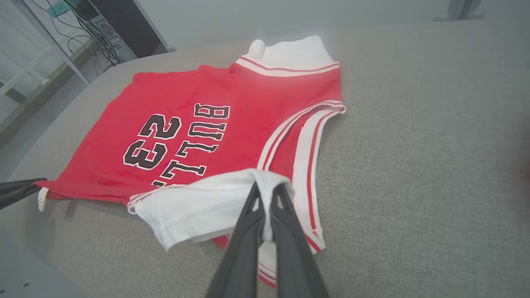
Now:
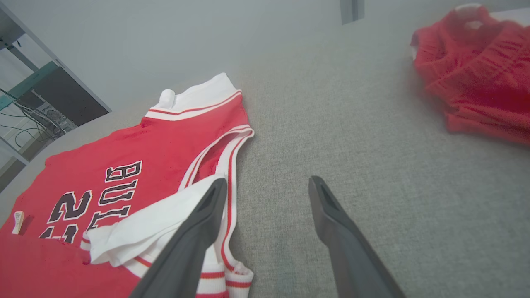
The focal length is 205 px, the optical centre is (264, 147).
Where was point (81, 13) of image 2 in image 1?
out of view
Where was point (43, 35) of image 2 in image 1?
out of view
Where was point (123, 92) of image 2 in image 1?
[178, 25]
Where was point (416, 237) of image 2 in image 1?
out of view
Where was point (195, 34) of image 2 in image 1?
out of view
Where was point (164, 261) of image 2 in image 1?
on the gripper
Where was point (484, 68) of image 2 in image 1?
out of view
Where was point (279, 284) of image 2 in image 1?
out of view
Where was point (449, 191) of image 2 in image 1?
out of view
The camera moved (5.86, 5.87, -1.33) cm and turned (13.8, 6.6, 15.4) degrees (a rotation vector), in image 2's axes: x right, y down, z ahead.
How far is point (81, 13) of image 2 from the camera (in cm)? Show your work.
Match in image 1: out of view, so can't triangulate
Depth ~ 56.8 cm
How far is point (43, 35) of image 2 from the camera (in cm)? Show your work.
Match in image 1: out of view, so can't triangulate
Depth ~ 60.5 cm
